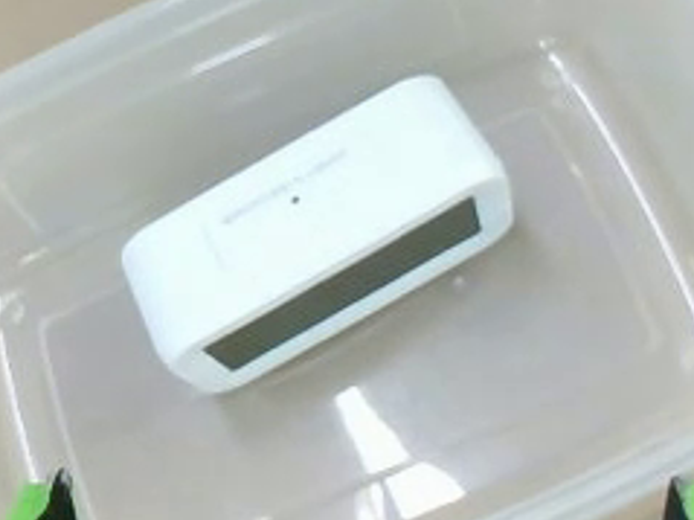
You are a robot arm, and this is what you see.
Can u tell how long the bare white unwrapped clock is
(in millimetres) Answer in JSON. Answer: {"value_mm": 133}
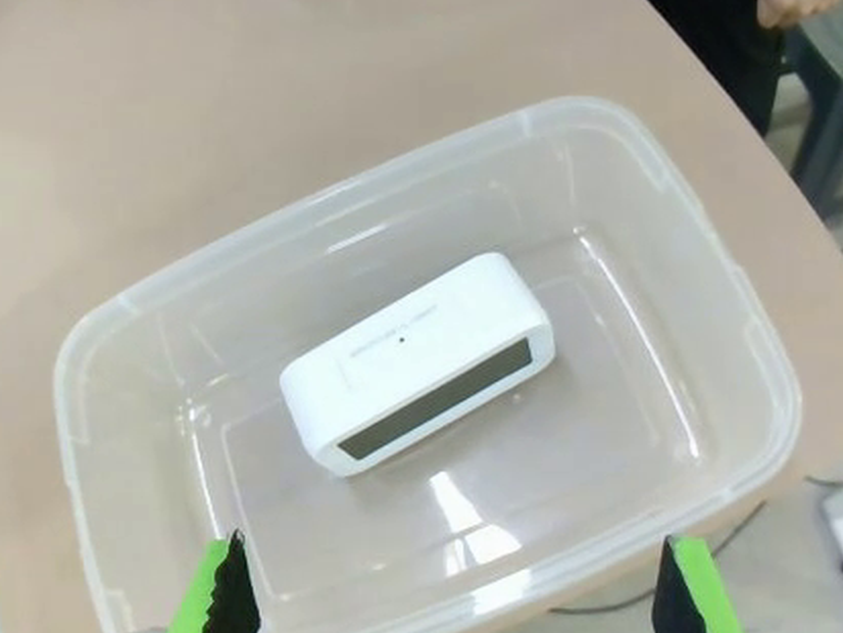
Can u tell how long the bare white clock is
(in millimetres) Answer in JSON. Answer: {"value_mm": 133}
